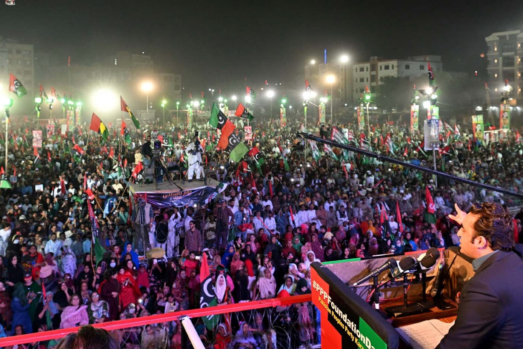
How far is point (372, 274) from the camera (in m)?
3.14
